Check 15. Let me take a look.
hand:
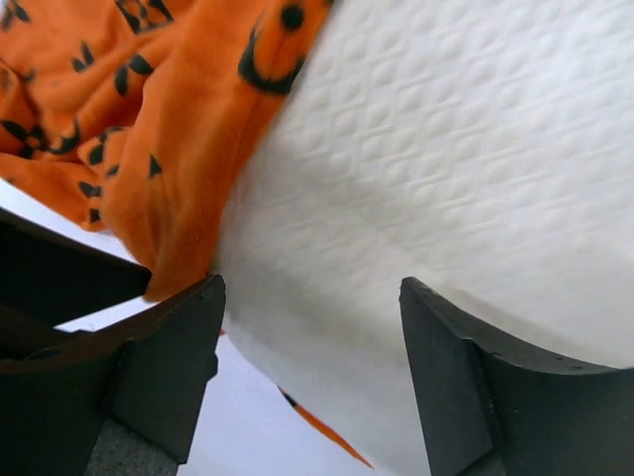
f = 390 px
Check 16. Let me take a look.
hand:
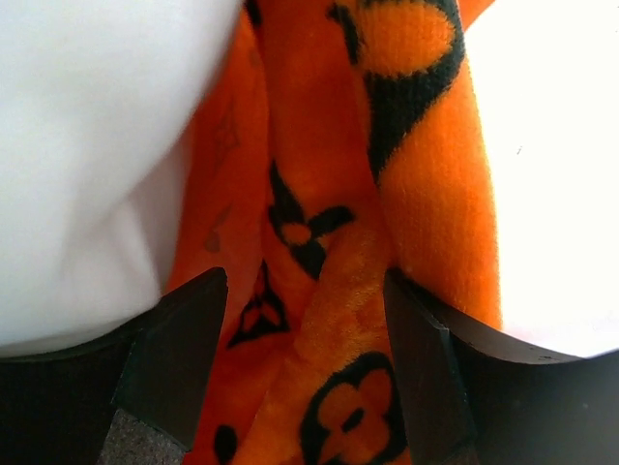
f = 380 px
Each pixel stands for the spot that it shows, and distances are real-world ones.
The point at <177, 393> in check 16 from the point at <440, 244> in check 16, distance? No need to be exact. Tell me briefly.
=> Roughly 8 cm in a straight line.
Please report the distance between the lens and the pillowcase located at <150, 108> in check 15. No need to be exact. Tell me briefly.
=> Estimated at 17 cm.
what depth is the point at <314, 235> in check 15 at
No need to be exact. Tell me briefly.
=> Close to 18 cm.
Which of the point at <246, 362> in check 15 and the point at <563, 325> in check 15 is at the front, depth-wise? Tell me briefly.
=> The point at <563, 325> in check 15 is in front.
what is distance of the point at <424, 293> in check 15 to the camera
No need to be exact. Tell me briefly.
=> Depth: 12 cm.
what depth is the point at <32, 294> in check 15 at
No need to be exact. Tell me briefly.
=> I'd say 16 cm.
